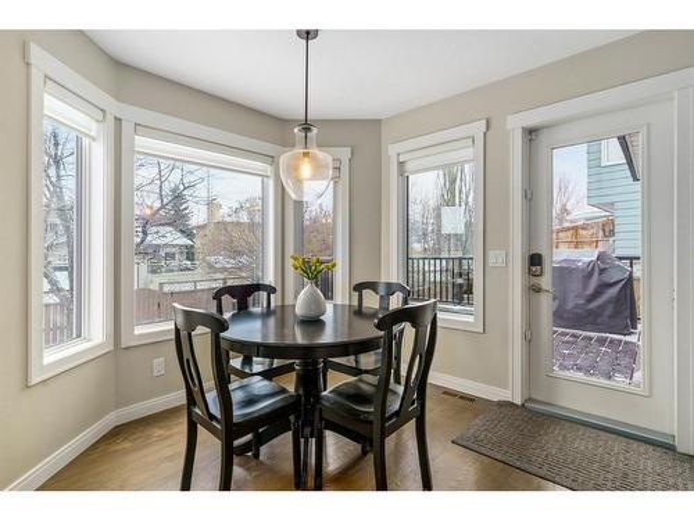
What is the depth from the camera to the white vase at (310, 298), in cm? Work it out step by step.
Edges: (310, 281), (310, 320)
True span across the line of sight ≈ 22.7 cm
Span in pixels = 320 - 281 = 39 px
Focal length ≈ 350 px
Distance from the camera = focal length · true span / span in pixels = 350 · 22.7 / 39 = 203.7 cm
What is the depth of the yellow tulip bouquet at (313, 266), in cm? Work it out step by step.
Edges: (291, 263), (335, 267)
True span across the line of sight ≈ 25.9 cm
Span in pixels = √((335 - 291)² + (267 - 263)²) = 44 px
Distance from the camera = focal length · true span / span in pixels = 350 · 25.9 / 44 = 206.0 cm
